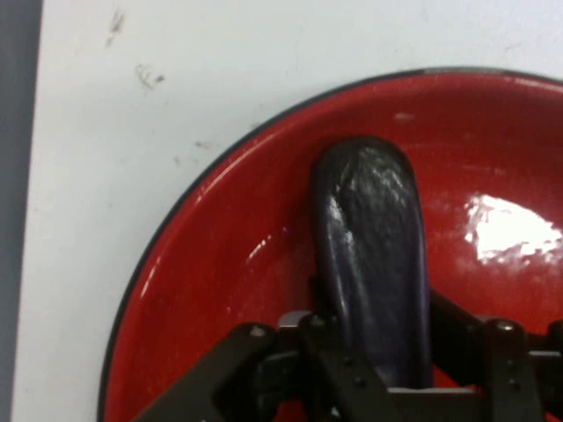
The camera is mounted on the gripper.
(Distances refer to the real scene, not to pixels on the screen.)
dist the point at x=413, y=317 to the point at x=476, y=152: 9.0 centimeters.
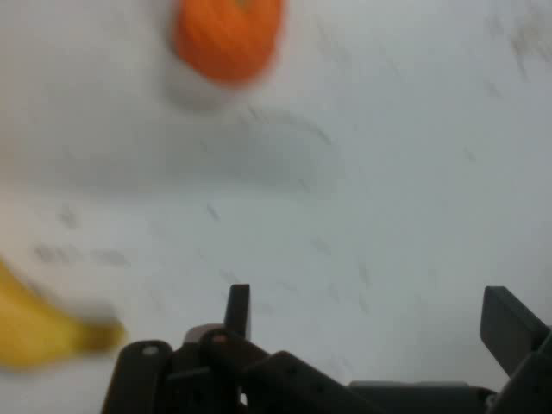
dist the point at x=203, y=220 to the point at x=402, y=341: 14.5 centimeters.
